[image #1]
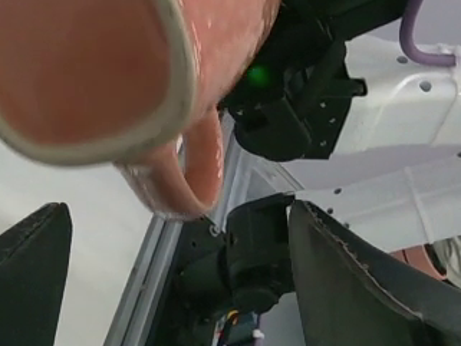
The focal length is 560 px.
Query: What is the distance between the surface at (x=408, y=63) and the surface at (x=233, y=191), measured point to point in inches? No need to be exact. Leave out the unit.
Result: 16
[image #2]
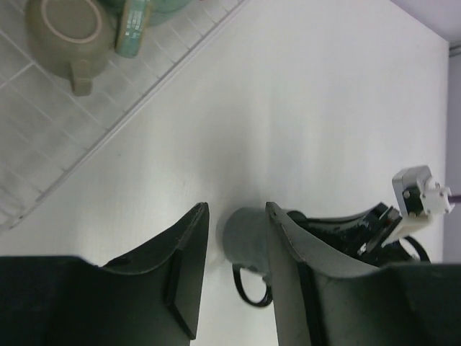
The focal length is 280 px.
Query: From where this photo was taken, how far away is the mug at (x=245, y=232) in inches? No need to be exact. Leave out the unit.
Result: 14
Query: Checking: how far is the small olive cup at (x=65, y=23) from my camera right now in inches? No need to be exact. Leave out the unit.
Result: 8
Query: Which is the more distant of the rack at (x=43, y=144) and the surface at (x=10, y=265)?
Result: rack at (x=43, y=144)
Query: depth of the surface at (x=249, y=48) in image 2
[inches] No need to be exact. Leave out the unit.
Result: 16
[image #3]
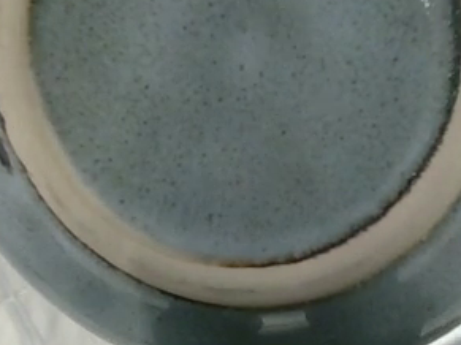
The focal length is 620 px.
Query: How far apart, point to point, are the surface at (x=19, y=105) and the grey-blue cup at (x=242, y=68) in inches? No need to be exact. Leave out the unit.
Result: 1
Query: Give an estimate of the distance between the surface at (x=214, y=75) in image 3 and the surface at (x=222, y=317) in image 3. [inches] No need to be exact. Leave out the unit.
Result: 1
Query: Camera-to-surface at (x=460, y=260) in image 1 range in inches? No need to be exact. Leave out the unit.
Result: 60
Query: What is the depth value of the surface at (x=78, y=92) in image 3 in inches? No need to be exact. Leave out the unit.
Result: 3
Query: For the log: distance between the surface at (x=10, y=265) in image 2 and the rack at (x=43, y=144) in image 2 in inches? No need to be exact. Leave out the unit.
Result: 12
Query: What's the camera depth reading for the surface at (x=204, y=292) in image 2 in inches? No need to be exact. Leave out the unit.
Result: 15
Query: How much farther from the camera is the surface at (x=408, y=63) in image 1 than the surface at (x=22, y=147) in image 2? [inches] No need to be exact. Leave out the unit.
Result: 3
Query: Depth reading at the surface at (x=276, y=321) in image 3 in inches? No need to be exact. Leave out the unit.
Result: 3
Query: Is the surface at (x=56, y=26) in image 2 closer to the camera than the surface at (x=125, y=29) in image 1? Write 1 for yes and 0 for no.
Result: 0
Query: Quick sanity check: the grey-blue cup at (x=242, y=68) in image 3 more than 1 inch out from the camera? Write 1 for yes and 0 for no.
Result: 1
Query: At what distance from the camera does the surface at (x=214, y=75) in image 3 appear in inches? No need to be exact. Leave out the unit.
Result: 3
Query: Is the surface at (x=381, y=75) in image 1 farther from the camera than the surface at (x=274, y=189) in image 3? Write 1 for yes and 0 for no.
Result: 1
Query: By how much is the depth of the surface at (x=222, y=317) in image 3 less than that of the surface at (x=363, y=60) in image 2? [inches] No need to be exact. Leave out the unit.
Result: 19
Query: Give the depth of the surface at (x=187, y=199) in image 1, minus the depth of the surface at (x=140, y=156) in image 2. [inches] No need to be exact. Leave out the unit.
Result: -8
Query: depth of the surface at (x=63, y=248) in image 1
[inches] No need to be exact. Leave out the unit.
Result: 6
